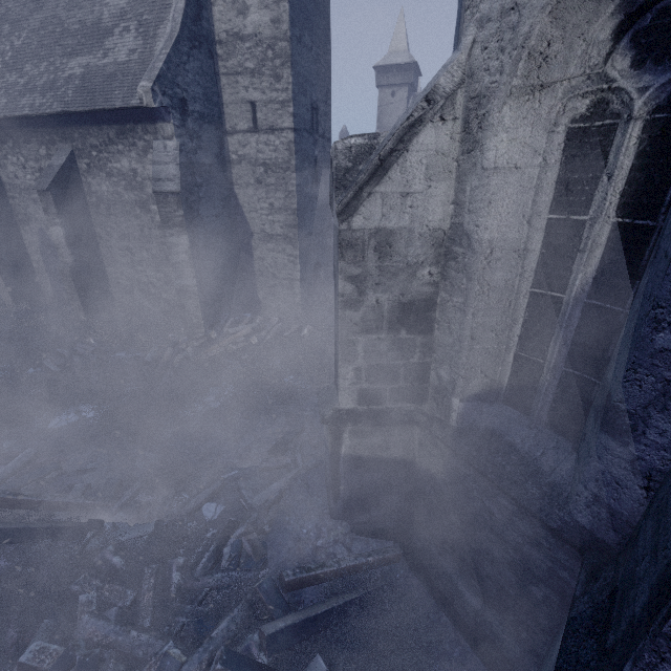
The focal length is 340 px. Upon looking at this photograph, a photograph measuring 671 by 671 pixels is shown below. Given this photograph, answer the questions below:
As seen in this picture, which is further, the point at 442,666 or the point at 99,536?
the point at 99,536

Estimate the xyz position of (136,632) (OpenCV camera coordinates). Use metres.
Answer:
(-2.25, 3.36, 3.79)

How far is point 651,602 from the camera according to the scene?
1684 mm

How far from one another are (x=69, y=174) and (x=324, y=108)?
8964mm

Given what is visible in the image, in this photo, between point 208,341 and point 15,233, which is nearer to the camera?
point 208,341

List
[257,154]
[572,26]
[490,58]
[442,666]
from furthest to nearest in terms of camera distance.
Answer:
[257,154], [442,666], [490,58], [572,26]

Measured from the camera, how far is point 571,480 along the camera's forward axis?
9.78 ft

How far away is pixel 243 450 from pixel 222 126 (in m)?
10.4

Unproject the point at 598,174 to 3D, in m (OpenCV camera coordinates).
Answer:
(2.04, -1.25, 2.60)

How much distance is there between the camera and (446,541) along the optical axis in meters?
4.44

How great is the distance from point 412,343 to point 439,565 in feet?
10.2

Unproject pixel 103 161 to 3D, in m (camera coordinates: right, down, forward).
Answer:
(-7.40, -5.53, 10.70)

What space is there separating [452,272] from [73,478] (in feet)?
24.1

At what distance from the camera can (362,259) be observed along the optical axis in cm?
347

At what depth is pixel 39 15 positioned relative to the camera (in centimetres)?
1145

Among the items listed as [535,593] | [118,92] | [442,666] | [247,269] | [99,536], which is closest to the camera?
[535,593]

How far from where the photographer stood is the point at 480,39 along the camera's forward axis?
2.66 metres

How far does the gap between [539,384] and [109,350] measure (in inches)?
467

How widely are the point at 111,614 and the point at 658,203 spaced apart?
21.6 ft

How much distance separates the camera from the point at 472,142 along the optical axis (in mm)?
2920

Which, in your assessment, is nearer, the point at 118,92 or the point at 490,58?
the point at 490,58

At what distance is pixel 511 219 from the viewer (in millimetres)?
2943

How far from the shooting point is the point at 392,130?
3.12 meters
